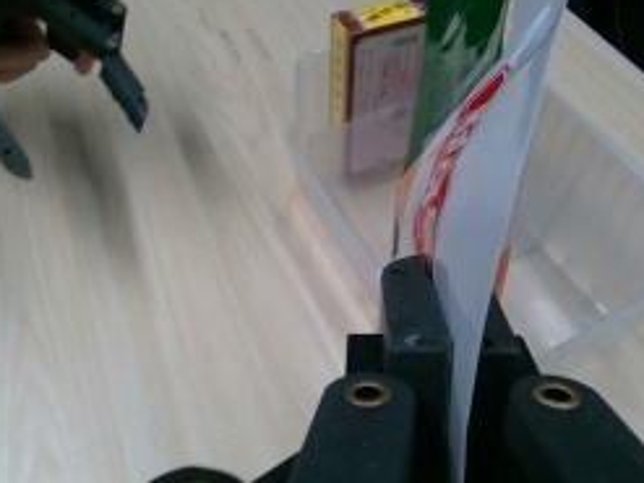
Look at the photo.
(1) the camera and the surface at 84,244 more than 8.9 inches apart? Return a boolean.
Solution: true
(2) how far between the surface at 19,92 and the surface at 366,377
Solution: 19 inches
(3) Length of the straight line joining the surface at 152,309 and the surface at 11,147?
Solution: 5 inches
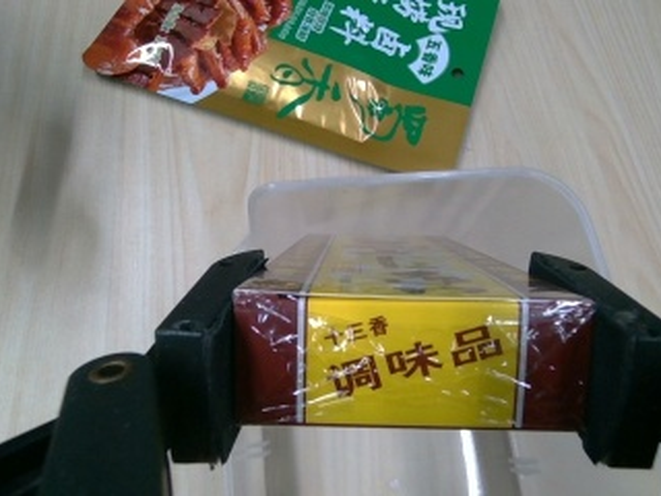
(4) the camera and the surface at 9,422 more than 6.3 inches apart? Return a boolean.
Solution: true
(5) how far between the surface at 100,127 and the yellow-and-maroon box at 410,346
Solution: 10 inches
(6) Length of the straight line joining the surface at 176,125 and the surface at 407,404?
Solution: 10 inches
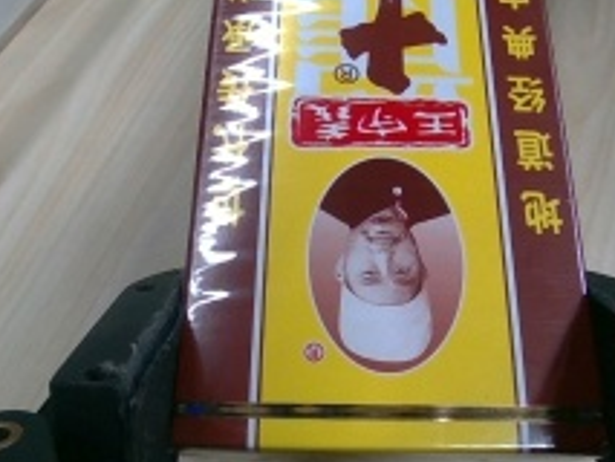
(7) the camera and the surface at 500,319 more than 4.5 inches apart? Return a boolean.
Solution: false
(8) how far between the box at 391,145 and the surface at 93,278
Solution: 4 inches
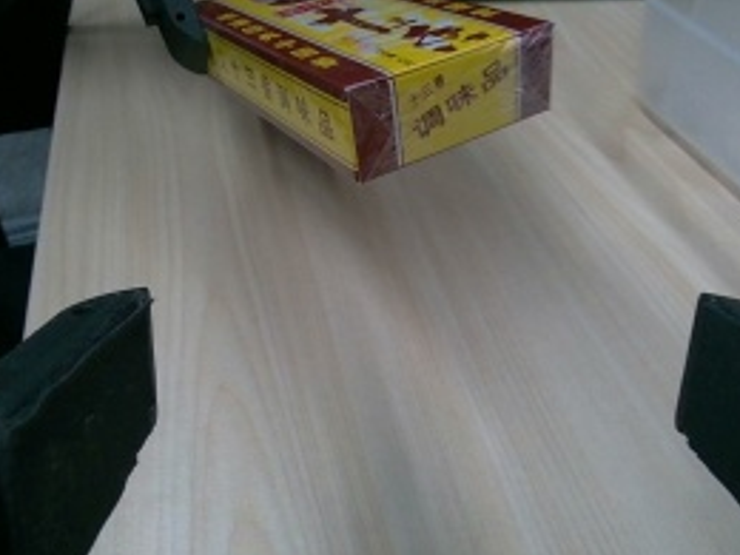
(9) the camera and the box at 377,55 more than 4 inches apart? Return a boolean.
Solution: true
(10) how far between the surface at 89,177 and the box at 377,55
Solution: 7 inches
